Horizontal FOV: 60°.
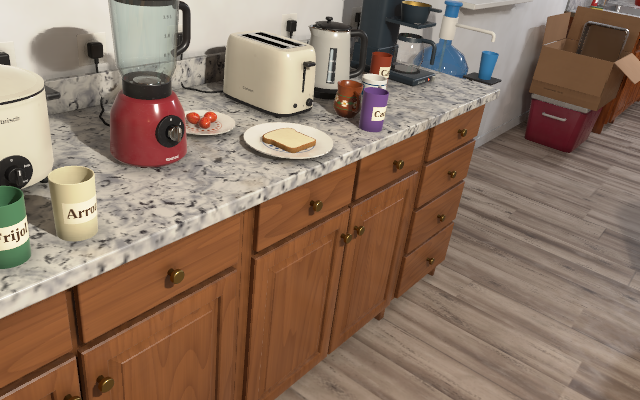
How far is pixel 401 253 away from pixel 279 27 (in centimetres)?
94.8

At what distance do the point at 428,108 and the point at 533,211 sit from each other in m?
1.760

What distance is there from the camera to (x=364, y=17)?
2.084 m

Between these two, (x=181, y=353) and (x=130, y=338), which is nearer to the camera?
(x=130, y=338)

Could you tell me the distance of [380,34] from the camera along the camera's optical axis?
2.073m

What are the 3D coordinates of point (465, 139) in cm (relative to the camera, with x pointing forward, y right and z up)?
(213.8, 55.8, 23.2)

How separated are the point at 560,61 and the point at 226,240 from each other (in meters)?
3.562

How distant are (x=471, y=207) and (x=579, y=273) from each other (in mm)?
715

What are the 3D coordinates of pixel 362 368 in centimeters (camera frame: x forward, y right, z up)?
(202.3, 15.4, -61.2)

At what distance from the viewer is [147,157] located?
120.6 centimetres

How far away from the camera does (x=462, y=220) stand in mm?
3102

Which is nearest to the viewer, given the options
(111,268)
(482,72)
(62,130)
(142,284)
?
(111,268)

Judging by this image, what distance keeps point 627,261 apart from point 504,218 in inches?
25.67

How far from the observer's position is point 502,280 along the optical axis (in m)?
2.624

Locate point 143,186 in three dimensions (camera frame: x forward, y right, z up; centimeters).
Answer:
(115.5, -36.6, 2.8)

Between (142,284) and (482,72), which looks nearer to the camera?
(142,284)

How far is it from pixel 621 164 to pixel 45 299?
424.0 cm

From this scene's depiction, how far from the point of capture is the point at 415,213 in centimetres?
203.4

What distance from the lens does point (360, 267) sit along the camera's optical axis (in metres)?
1.828

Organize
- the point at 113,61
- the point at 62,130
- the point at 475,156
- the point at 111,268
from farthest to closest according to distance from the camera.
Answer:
1. the point at 475,156
2. the point at 113,61
3. the point at 62,130
4. the point at 111,268

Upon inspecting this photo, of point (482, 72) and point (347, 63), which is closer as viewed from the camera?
point (347, 63)

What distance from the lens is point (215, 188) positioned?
3.880 feet

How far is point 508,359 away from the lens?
2152 mm
